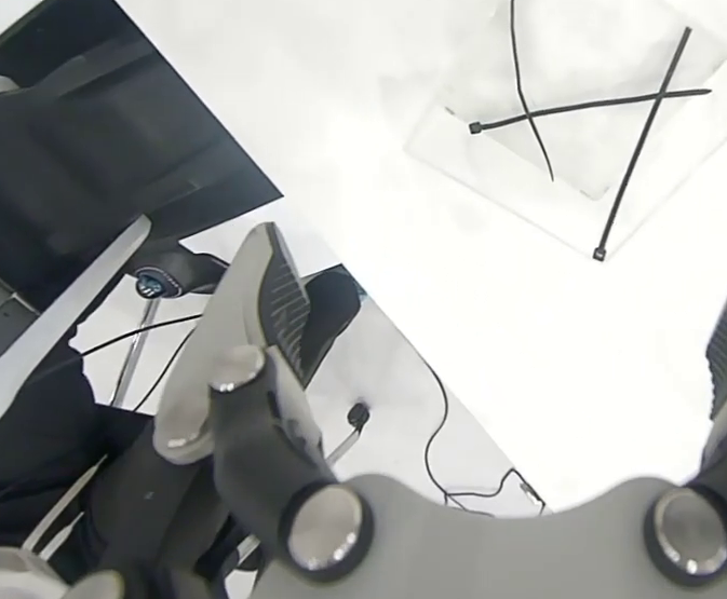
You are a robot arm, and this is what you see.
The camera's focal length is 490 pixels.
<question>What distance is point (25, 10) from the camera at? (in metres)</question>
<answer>~0.618 m</answer>
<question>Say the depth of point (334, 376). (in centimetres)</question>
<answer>~156.0 cm</answer>
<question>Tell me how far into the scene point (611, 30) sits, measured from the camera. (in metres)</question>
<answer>~0.150 m</answer>
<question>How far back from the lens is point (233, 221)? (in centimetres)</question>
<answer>~74.3 cm</answer>
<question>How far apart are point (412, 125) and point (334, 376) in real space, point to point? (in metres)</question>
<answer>~1.380 m</answer>
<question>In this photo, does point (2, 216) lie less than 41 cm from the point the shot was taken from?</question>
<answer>No</answer>
